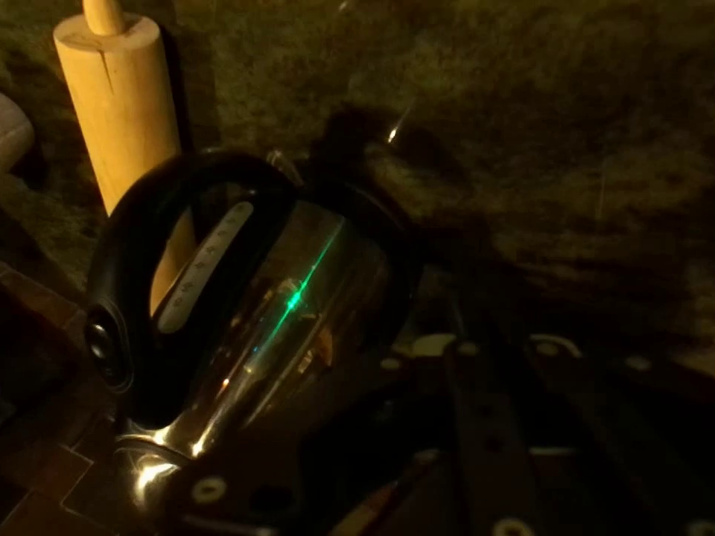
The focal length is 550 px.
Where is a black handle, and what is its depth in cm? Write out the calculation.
Pixel: (147, 363)
Edge pixels: (107, 380), (235, 152)
Apparent span = √((235 - 107)² + (380 - 152)²) = 261 px
Physical span ≈ 13.5 cm
Depth = focal length · physical span / apparent span = 550 · 13.5 / 261 = 28.4 cm
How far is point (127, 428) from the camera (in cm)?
28.5
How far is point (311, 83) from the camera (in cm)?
35.7
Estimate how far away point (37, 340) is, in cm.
63.5
